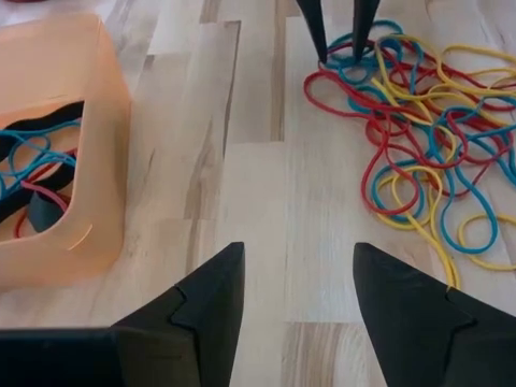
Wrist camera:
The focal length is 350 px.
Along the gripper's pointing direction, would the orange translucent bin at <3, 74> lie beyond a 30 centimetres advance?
no
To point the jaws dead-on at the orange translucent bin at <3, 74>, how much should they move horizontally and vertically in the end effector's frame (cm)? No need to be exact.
22 left and 5 up
